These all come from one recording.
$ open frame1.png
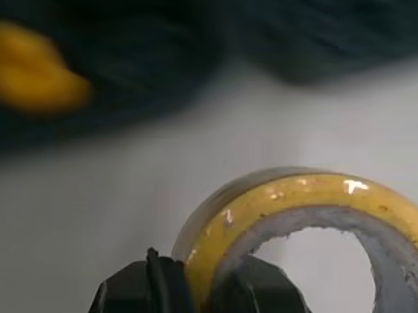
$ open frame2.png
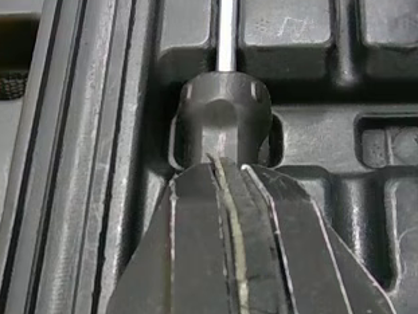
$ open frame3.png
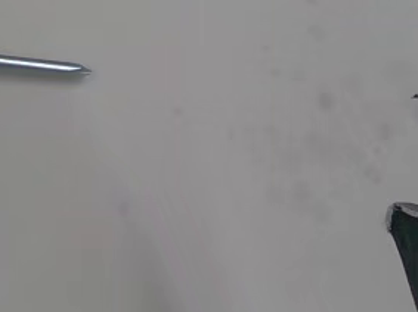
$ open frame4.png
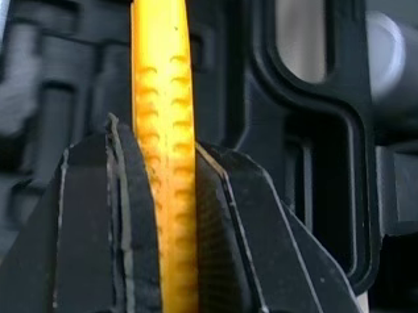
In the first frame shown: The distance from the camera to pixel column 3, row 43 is 13.0 centimetres.
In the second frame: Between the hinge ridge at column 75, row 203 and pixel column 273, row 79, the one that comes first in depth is the hinge ridge at column 75, row 203.
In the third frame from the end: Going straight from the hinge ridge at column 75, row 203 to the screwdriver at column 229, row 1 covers 6.0 centimetres.
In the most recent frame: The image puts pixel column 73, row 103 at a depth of 15.5 centimetres.
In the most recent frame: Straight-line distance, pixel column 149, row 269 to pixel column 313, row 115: 14.3 centimetres.
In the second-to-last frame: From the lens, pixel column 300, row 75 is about 20.3 centimetres away.
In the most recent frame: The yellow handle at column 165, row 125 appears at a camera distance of 9.2 centimetres.
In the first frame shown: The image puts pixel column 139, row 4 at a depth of 14.3 centimetres.
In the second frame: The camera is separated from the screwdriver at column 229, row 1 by 12.8 centimetres.
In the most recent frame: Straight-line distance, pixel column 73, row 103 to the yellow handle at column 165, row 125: 7.2 centimetres.
